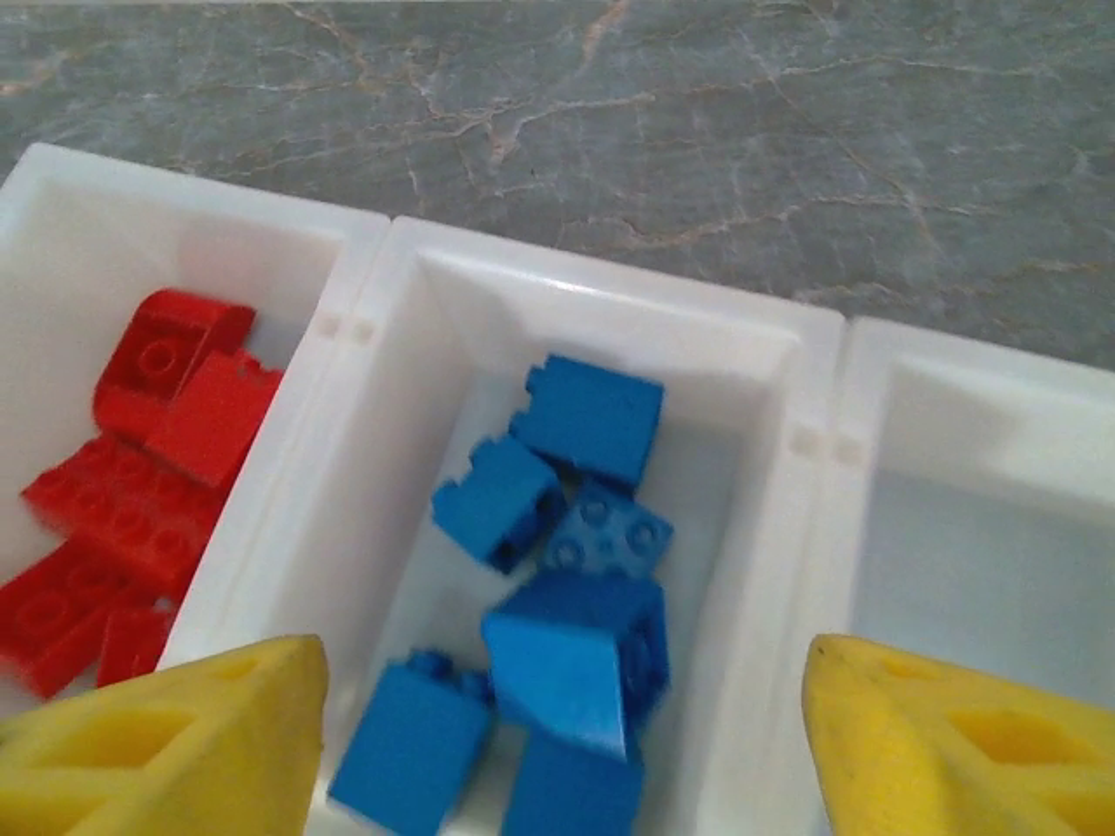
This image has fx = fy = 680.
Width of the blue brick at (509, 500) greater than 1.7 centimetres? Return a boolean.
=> true
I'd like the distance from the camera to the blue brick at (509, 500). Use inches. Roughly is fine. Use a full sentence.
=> From where the picture was taken, the blue brick at (509, 500) is about 7 inches away.
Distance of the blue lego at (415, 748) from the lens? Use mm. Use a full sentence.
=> From the viewpoint of this photo, the blue lego at (415, 748) is 181 millimetres away.
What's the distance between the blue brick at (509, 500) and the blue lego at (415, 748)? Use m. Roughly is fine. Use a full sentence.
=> Measured in 3D, the distance from the blue brick at (509, 500) to the blue lego at (415, 748) is 0.07 metres.
